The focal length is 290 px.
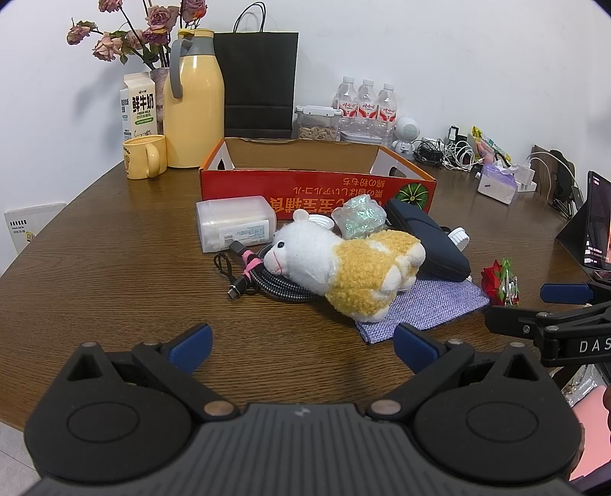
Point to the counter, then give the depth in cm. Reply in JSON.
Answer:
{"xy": [114, 267], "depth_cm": 26.8}

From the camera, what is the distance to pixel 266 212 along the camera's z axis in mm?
312

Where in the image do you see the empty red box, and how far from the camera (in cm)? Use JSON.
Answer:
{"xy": [317, 186], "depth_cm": 35.7}

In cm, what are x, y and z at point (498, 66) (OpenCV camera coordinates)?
(73.1, -71.0, 70.2)

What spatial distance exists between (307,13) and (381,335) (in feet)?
2.753

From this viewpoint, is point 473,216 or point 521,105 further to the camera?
point 521,105

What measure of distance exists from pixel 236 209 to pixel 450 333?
25.6 centimetres

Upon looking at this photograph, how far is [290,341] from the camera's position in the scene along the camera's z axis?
21.6cm

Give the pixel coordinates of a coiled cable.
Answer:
[267,278]

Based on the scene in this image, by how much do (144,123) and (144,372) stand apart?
2.240 ft

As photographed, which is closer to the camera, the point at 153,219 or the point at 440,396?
the point at 440,396

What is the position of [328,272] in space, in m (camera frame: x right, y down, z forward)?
(0.018, 0.013, 0.212)

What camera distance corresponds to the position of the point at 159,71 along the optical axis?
1.730 feet

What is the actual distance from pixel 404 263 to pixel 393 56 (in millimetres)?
793

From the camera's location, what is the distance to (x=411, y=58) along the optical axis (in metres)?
0.694

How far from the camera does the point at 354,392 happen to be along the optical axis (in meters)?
0.181

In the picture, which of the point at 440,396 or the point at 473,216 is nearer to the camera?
the point at 440,396

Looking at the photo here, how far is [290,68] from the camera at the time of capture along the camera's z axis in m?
0.591

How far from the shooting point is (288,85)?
0.616 meters

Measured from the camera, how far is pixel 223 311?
237mm
